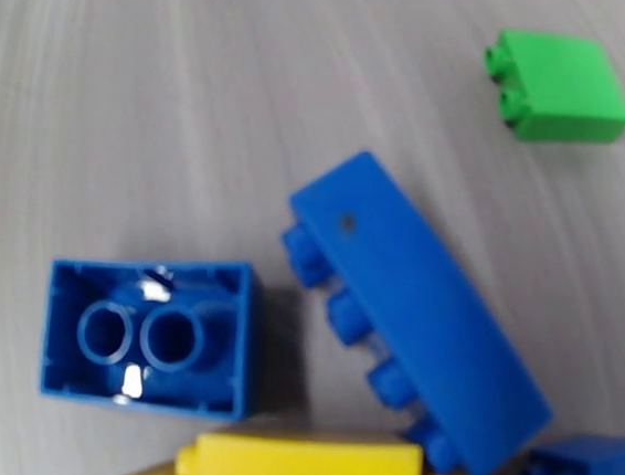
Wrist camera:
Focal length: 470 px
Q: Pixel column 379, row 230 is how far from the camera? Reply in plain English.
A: From the viewpoint of this photo, pixel column 379, row 230 is 8.2 centimeters away.
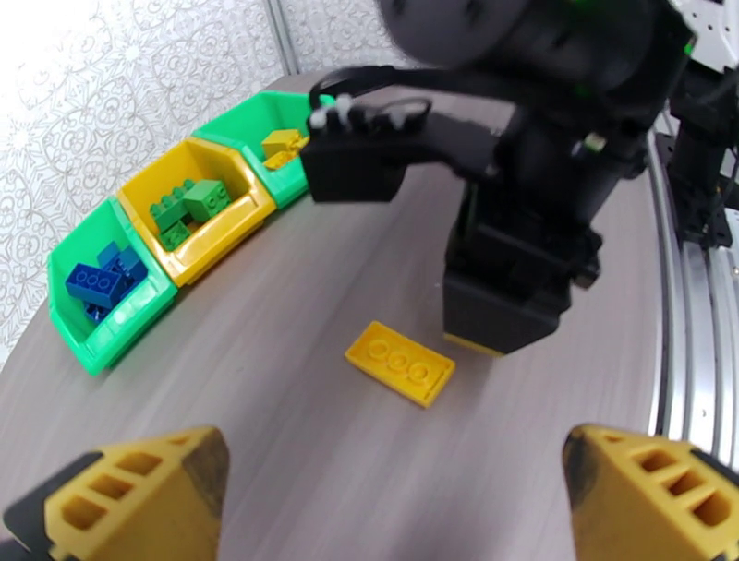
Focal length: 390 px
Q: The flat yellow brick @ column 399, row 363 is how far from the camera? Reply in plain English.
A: From the viewpoint of this photo, the flat yellow brick @ column 399, row 363 is 23.9 centimeters away.
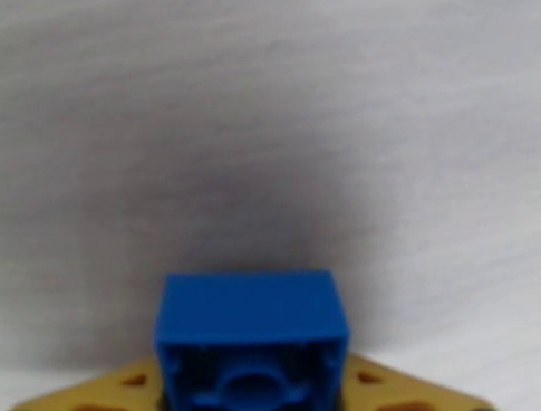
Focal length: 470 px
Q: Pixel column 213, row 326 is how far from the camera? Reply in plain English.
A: From the viewpoint of this photo, pixel column 213, row 326 is 7.3 centimeters away.
